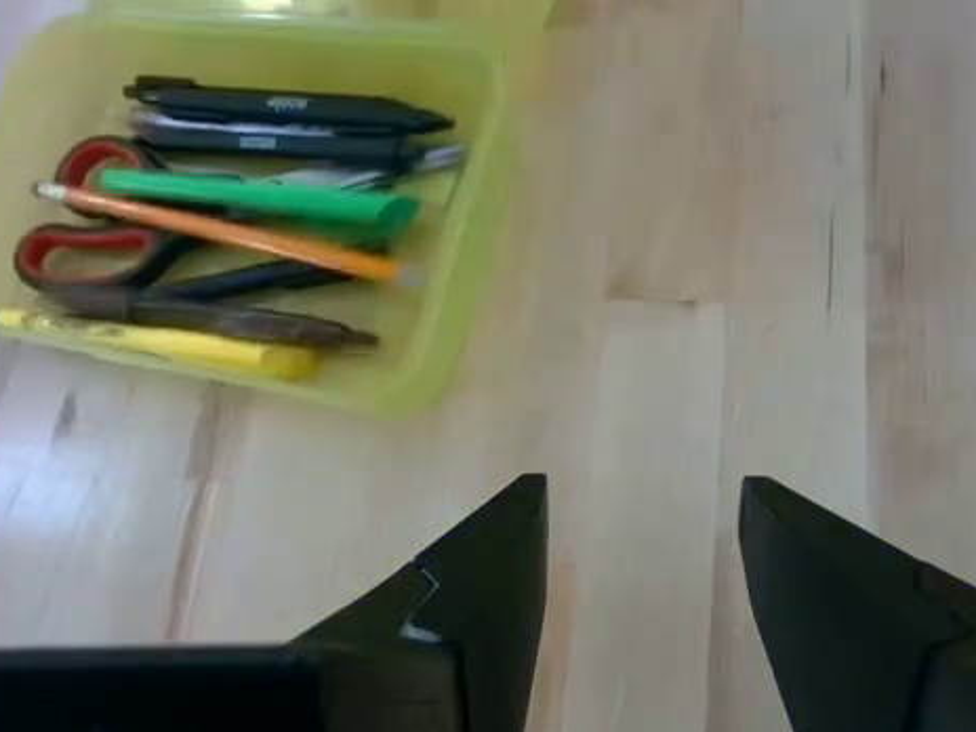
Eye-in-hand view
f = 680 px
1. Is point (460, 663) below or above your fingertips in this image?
below
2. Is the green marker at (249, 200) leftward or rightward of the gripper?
left
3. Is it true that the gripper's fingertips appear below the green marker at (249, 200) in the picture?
yes
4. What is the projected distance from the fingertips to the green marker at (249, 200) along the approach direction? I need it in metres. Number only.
0.177
